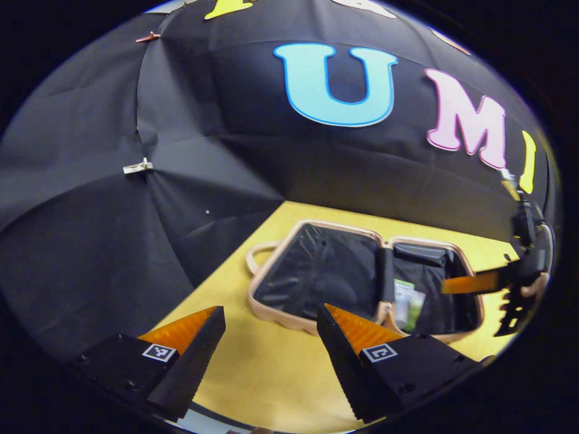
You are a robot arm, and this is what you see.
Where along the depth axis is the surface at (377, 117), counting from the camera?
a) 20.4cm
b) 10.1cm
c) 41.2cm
c

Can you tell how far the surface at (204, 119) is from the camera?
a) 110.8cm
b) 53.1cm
b

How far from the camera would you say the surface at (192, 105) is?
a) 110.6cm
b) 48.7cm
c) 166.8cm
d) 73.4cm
b

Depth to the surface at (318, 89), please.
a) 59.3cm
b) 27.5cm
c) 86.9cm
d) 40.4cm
d

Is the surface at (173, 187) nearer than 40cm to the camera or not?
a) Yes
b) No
b

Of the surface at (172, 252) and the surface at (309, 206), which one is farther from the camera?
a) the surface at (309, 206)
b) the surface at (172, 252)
a

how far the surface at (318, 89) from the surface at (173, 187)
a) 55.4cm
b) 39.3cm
a

